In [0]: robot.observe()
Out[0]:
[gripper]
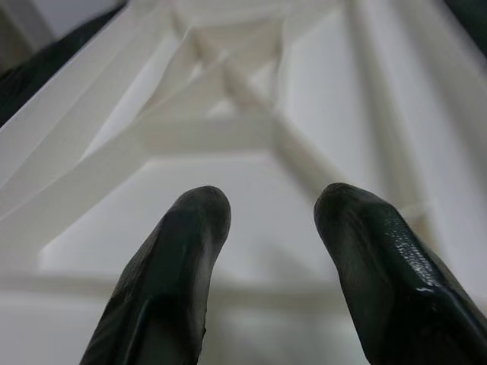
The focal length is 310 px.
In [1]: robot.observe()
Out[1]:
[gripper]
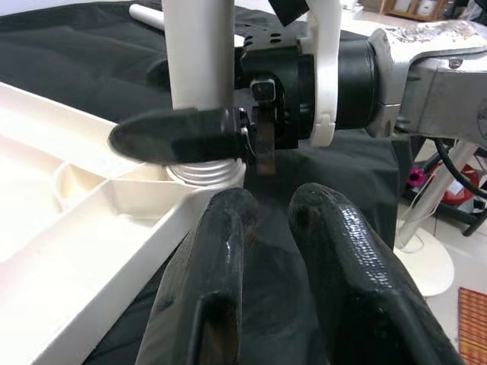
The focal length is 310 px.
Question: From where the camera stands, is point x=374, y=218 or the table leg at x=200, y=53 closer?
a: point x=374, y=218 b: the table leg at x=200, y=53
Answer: b

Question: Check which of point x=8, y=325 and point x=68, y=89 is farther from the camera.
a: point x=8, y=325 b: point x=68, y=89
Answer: b

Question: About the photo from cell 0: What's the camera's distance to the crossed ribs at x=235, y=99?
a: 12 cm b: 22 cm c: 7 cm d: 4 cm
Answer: b

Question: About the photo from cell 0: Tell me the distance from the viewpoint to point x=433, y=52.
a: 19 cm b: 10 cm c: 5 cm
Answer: a

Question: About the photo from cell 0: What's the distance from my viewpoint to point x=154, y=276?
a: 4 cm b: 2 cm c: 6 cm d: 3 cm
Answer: c

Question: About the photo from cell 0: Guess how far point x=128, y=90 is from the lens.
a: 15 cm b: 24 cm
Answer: b

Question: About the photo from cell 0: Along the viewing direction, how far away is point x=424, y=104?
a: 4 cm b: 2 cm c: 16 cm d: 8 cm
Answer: c

